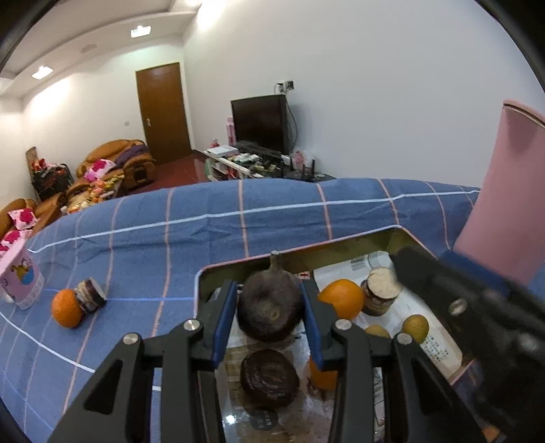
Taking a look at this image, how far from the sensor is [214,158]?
6.271 ft

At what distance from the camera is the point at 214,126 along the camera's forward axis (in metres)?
2.673

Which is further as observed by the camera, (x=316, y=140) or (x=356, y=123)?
(x=316, y=140)

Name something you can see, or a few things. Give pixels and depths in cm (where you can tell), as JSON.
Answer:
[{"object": "blue checked cloth", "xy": [170, 232], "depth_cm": 21.9}, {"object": "small jar", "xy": [380, 290], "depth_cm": 14.4}, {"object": "orange", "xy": [322, 375]}, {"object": "pink patterned carton", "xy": [21, 278]}, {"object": "dark purple fruit", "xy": [270, 308], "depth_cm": 9.6}, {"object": "box", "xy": [238, 264], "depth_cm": 16.3}]

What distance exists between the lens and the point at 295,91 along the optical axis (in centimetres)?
123.3

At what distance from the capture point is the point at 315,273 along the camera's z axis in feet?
0.631

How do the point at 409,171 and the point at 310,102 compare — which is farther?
the point at 310,102

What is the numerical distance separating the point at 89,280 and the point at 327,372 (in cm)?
24.3

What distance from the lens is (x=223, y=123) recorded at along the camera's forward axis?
7.878 ft

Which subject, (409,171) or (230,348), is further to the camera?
(409,171)

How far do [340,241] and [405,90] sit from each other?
1.009 m

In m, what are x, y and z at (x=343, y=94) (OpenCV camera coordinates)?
(0.445, -0.794, 0.948)

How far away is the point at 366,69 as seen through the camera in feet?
2.438

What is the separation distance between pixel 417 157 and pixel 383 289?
0.967 meters

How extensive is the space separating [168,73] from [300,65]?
11.054 ft

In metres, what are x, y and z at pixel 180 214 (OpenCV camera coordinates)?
(-0.098, -0.022, 0.225)

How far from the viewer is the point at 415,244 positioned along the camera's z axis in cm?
16.4

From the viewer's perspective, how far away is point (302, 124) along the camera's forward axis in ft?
4.326
